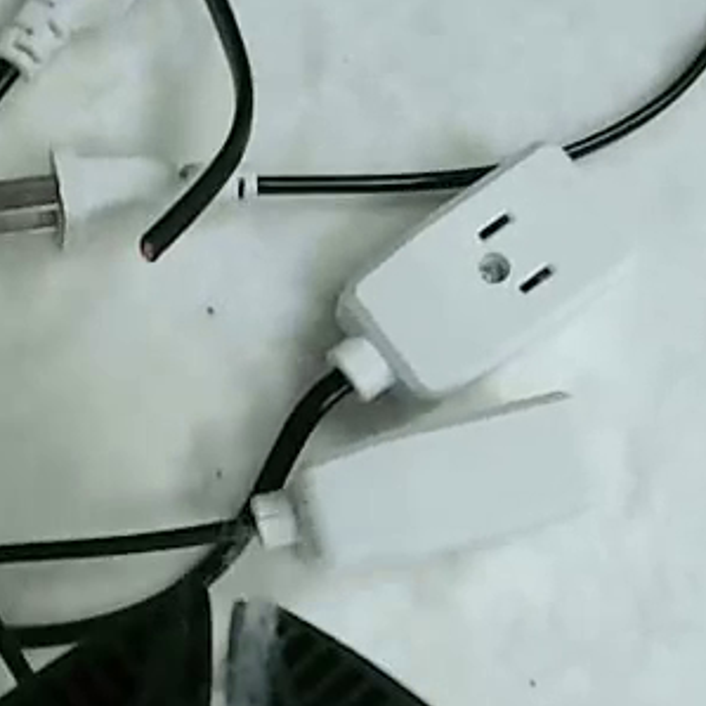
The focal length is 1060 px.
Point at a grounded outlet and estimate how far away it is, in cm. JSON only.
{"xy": [487, 279], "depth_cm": 19.6}
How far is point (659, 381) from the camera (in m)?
0.212
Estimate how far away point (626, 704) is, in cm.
19.8
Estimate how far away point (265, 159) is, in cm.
21.5
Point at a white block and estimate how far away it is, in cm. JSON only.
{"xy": [435, 492], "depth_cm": 18.8}
